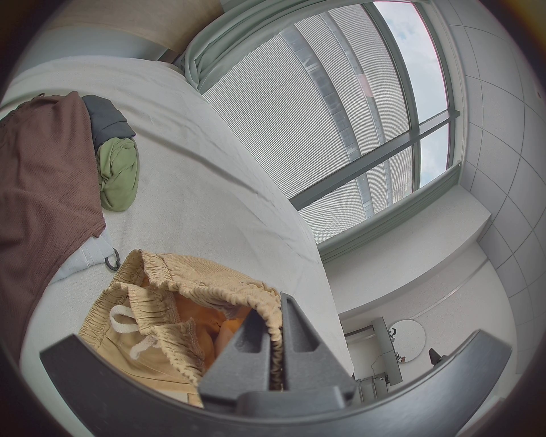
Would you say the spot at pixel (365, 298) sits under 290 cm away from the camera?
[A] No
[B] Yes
[B]
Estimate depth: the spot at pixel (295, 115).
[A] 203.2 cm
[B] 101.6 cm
[B]
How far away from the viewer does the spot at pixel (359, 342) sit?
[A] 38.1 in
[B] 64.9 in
[B]
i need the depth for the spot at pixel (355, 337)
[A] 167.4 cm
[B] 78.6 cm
[A]
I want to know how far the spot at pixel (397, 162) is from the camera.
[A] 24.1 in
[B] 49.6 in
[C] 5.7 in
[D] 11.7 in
[B]
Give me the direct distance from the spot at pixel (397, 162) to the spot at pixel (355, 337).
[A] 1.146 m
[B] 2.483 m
[B]
